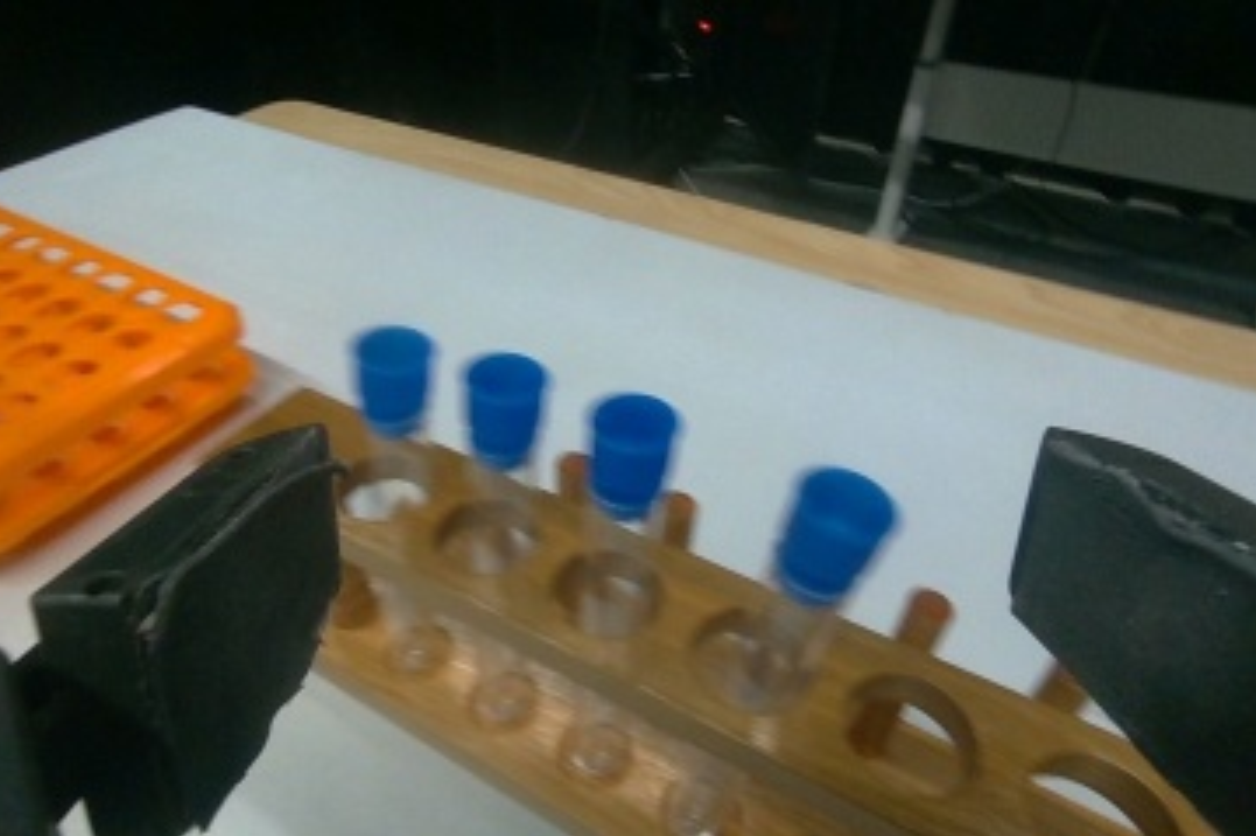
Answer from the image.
Input: How far should the jaws open to grab the blue cap at (841,515)?
Output: 1.3 cm
Input: Give the true size of the blue cap at (841,515) along its longest axis.
Output: 2.3 cm
Input: Depth reading at the blue cap at (841,515)?
Output: 11.5 cm
Input: How far apart, point to point, are the orange rack at (50,358) and the blue cap at (841,515)?
Output: 29.8 cm
